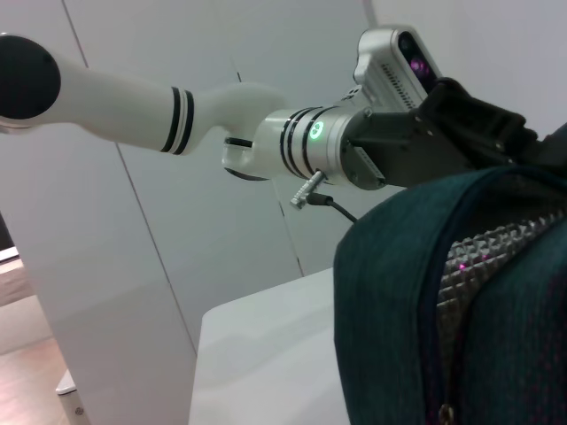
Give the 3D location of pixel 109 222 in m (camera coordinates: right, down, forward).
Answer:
(-0.502, 0.021, 1.508)

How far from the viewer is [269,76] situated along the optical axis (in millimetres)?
1426

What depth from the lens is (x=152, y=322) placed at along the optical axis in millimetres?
1562

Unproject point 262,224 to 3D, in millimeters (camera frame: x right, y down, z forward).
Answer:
(-75, 26, 1516)

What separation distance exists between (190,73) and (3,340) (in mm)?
3055

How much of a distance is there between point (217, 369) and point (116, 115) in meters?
0.258

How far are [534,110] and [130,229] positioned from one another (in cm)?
109.5

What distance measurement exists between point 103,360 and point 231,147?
128.3 cm

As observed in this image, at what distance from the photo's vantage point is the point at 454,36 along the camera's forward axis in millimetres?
974

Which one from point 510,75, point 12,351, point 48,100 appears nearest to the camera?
point 48,100

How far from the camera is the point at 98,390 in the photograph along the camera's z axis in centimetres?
159.9

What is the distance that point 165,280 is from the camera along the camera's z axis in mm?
1539

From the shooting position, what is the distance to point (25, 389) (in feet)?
9.207

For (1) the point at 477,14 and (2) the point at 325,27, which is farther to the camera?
(2) the point at 325,27

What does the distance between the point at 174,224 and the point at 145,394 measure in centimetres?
52.4

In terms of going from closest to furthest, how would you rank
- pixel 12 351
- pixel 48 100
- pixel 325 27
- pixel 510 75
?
pixel 48 100 → pixel 510 75 → pixel 325 27 → pixel 12 351

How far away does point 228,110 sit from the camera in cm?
48.2

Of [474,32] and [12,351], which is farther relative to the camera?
[12,351]

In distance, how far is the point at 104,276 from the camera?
1.535 metres

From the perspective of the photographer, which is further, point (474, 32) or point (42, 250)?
point (42, 250)

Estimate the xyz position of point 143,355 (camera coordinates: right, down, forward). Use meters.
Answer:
(-0.427, 0.411, 1.581)

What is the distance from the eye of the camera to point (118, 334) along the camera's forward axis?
156.7 centimetres

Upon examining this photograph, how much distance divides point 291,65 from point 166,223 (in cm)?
55.4
